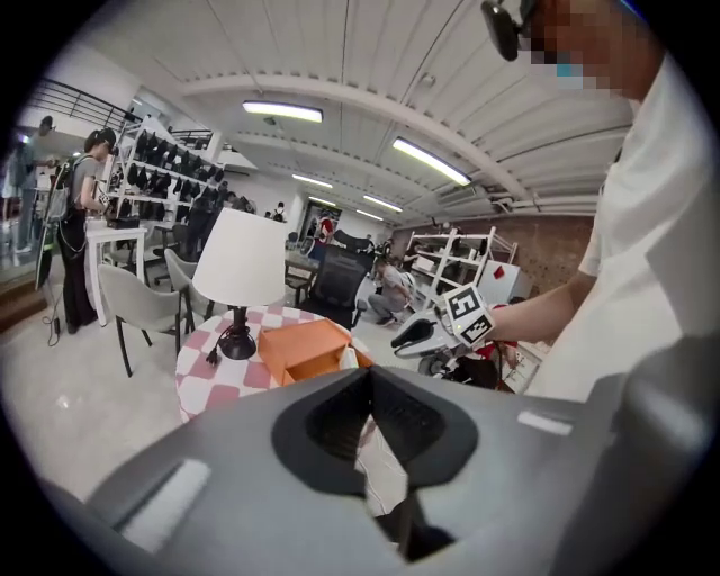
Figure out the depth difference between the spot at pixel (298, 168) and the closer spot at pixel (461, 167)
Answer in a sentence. The depth of the spot at pixel (298, 168) exceeds that of the spot at pixel (461, 167) by 1.89 m.
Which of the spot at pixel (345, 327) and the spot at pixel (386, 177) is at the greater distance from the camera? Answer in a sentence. Depth comparison of the spot at pixel (345, 327) and the spot at pixel (386, 177): the farther is the spot at pixel (386, 177).
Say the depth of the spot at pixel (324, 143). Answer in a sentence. The spot at pixel (324, 143) lies at roughly 2.79 m from the camera.
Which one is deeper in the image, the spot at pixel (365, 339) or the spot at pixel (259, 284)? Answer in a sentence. Depth comparison of the spot at pixel (259, 284) and the spot at pixel (365, 339): the farther is the spot at pixel (365, 339).
